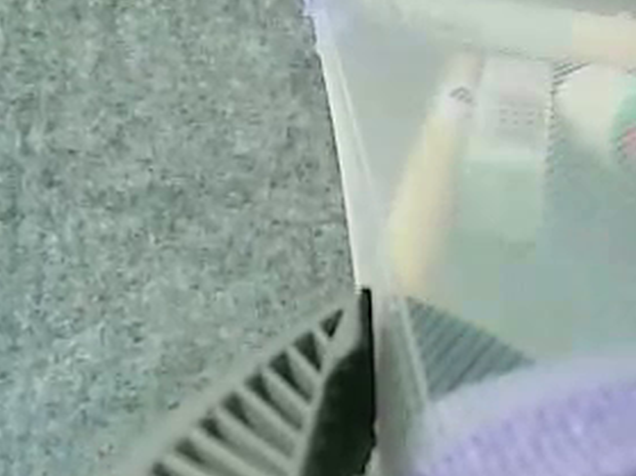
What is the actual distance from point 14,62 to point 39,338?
0.237 ft

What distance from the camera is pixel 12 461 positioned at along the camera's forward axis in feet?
0.929

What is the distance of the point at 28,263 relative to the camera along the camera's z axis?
28.3cm

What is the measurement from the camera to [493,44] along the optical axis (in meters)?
0.246

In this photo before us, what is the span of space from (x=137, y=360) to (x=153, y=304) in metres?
0.015

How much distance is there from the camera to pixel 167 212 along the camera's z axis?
0.281 metres

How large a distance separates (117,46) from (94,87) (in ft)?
0.041

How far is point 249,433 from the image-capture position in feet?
0.348

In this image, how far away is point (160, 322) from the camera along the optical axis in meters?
0.281

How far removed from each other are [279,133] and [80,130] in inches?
2.03

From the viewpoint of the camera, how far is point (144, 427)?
0.922 feet

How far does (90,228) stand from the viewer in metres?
0.282

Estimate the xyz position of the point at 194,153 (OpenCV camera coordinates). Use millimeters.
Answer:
(-32, -23, 280)

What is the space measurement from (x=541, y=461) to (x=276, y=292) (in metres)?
0.195

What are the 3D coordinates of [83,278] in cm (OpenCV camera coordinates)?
(-6.0, 1.0, 28.2)

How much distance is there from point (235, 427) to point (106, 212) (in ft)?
0.601

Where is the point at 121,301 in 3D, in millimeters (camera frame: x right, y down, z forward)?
(-50, 16, 281)

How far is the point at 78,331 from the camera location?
0.282 metres
